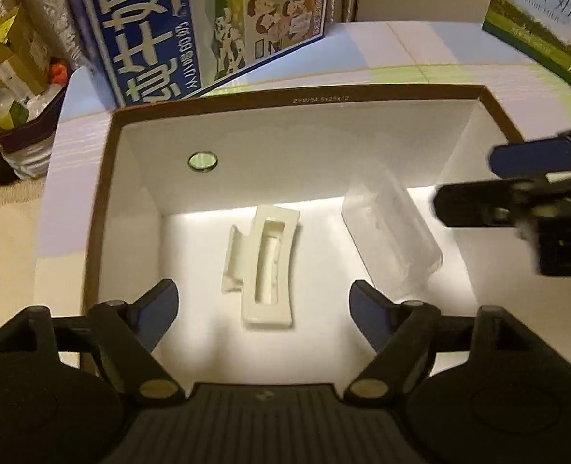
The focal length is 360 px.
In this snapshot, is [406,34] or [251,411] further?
[406,34]

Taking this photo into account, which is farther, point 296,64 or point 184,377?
point 296,64

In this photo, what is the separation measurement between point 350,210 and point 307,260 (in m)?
0.05

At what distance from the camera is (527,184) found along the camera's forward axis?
11.4cm

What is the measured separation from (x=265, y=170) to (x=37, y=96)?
0.76 m

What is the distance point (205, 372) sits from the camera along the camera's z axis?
0.23 metres

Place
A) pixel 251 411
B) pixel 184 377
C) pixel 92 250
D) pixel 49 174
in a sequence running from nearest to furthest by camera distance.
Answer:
pixel 251 411 → pixel 92 250 → pixel 184 377 → pixel 49 174

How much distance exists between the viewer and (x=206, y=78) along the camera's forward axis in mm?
341

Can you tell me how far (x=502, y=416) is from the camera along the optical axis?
5.0 cm

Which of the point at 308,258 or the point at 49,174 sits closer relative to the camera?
the point at 308,258

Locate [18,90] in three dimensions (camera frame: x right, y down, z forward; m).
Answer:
(-0.619, -0.315, 0.618)

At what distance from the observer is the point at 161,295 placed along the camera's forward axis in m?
0.12

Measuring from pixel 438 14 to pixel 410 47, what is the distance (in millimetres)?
550

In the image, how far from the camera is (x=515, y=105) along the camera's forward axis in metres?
0.38

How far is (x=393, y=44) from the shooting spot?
421 millimetres

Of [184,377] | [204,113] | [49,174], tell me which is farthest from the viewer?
[49,174]

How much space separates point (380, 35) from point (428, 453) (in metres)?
0.50

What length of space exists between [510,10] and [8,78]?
101.5 cm

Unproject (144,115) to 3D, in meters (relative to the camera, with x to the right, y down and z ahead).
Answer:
(-0.080, -0.065, 0.187)

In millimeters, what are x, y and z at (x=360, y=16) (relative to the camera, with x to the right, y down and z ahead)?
(307, -840, 1219)

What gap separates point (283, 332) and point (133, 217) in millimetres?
125

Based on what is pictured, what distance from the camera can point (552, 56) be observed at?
1.328 feet

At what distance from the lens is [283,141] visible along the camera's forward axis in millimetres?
226
